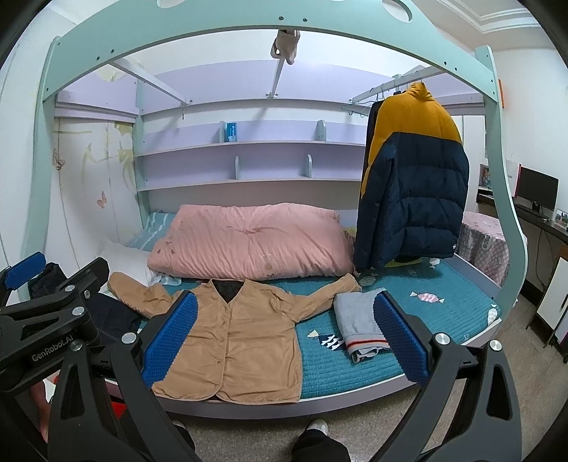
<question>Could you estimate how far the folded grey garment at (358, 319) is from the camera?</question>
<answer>Depth: 0.64 meters.</answer>
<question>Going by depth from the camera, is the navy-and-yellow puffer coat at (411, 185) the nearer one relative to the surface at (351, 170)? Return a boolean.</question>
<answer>true</answer>
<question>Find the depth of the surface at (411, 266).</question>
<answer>Maybe 1.05 meters.</answer>
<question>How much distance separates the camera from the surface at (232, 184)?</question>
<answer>1.37 meters.</answer>
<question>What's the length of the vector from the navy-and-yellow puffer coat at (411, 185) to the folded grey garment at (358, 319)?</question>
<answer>Just about 0.54 meters.</answer>
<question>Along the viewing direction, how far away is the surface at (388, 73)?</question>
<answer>Approximately 1.23 meters.</answer>
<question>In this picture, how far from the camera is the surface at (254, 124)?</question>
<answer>The surface at (254, 124) sits about 1.29 meters away.</answer>
